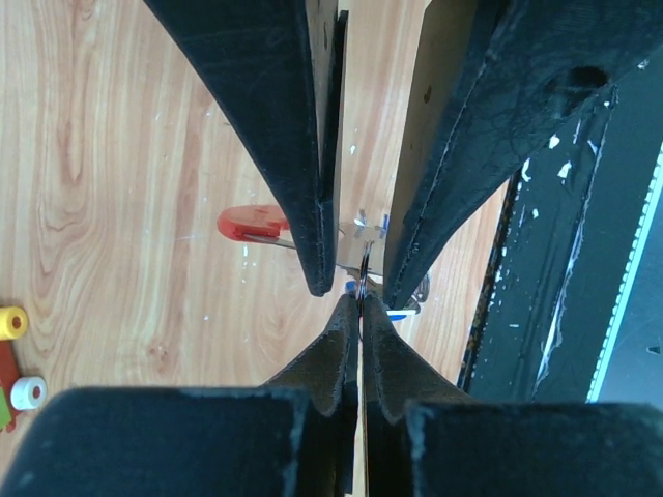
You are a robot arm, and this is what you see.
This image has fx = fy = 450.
Which is farther from the spot the photo was taken from, the surface at 626,212 or the surface at 579,65? Answer in a sentence.
As for the surface at 626,212 and the surface at 579,65, the farther away is the surface at 626,212.
whats closer to the camera the surface at 653,133 or the surface at 500,182
Answer in a sentence.
Out of the surface at 653,133 and the surface at 500,182, closest to the camera is the surface at 500,182.
Judging from the image, how far is the surface at 653,133 from the surface at 579,65? Measure in inches. Answer in a sentence.
A straight line from the surface at 653,133 to the surface at 579,65 would be 16.0 inches long.
I want to know how far the surface at 180,92 is from the camera. Measure in inches. Answer in a sentence.
From the lens, the surface at 180,92 is about 14.5 inches away.
Quick one: depth of the surface at 256,177? Measure in inches. Answer in a sentence.
From where the picture was taken, the surface at 256,177 is about 15.0 inches away.
